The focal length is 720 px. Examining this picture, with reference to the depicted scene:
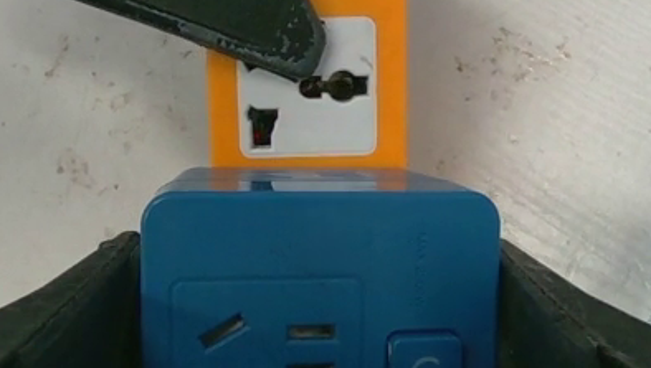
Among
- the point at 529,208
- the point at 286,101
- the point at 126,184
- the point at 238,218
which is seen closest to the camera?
the point at 238,218

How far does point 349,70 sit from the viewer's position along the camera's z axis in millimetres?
175

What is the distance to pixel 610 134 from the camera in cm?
22.9

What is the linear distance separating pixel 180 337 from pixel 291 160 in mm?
73

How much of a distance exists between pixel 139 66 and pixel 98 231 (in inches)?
2.69

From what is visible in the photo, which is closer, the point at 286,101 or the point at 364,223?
the point at 364,223

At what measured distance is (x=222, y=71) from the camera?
0.176 metres

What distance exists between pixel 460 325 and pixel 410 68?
15.1cm

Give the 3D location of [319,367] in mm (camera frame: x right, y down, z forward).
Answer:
(-1, 29, 116)

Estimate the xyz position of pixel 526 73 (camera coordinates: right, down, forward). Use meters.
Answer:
(0.068, -0.038, 0.242)

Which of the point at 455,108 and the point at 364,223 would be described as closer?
the point at 364,223

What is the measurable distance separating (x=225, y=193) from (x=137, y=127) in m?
0.181

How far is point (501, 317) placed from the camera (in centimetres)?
12.1

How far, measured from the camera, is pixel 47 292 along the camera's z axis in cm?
10.9

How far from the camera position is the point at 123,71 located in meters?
0.292

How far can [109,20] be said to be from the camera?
0.985ft

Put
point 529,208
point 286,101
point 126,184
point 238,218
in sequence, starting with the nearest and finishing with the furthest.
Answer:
1. point 238,218
2. point 286,101
3. point 529,208
4. point 126,184

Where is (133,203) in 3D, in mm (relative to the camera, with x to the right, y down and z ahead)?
(-74, 7, 275)

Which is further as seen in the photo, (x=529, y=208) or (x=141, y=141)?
(x=141, y=141)

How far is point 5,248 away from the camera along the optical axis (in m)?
0.288

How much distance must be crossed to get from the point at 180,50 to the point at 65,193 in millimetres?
73

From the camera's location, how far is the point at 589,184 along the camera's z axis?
22.8 centimetres
